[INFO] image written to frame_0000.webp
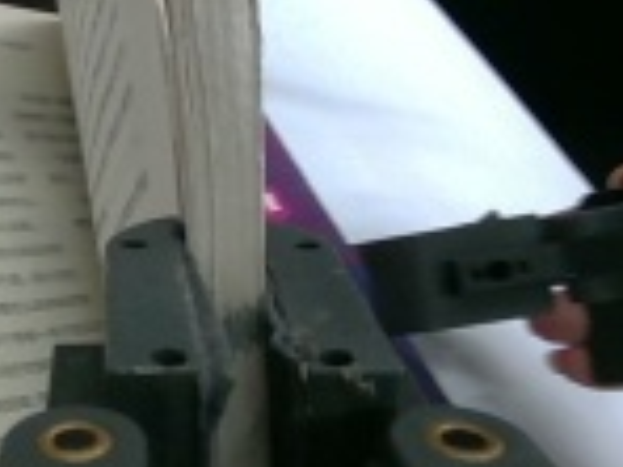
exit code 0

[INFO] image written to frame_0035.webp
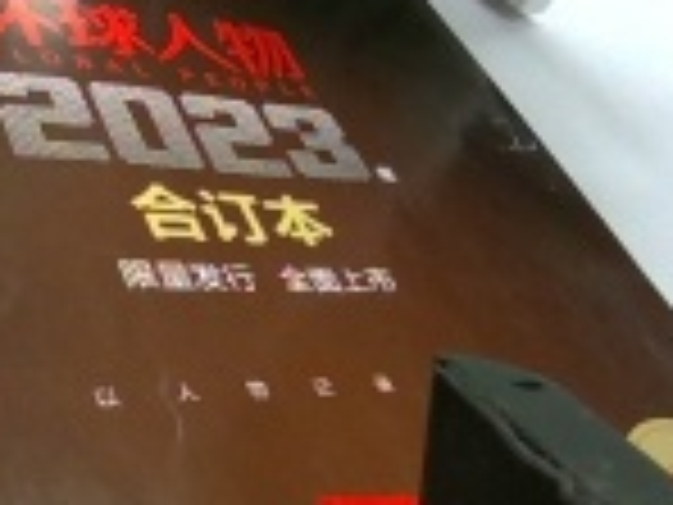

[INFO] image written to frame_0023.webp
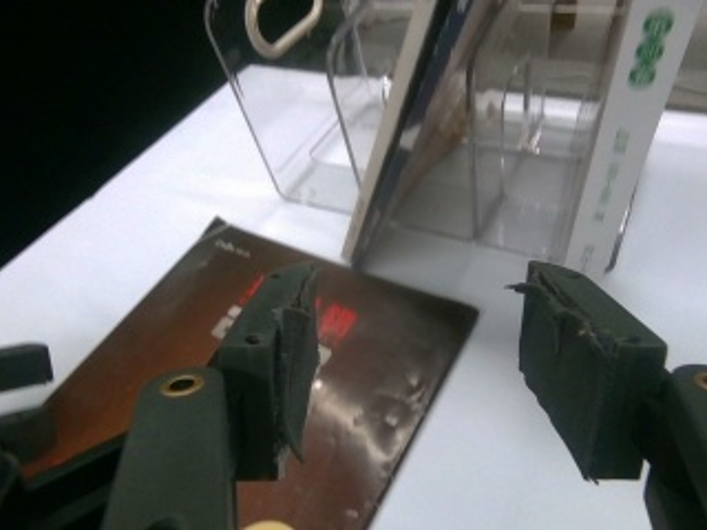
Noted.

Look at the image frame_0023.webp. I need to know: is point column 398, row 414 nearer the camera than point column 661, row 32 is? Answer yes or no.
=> no
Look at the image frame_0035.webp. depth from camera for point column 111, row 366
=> It's about 13.6 centimeters away.
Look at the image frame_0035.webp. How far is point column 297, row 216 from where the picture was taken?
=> The depth is 18.5 centimeters.
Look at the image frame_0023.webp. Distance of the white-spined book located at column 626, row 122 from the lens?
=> Roughly 14.2 centimeters from the viewpoint.
